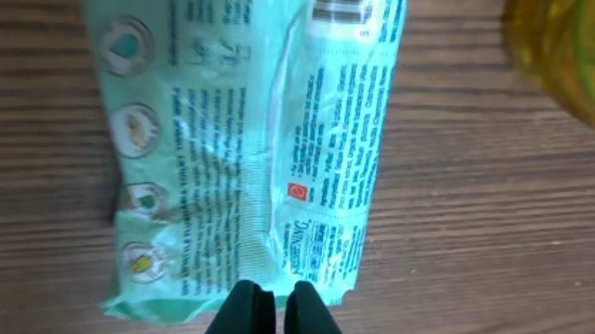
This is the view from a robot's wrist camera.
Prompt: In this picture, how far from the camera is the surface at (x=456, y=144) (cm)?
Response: Roughly 15.7 cm.

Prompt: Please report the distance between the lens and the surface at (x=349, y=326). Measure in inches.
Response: Roughly 7.9 in.

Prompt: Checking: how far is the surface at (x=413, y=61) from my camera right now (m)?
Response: Roughly 0.137 m.

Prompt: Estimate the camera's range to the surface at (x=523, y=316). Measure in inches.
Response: Roughly 8.6 in.

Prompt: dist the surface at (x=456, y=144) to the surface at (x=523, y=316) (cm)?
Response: Roughly 11.0 cm.

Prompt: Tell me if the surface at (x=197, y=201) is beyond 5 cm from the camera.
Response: Yes.

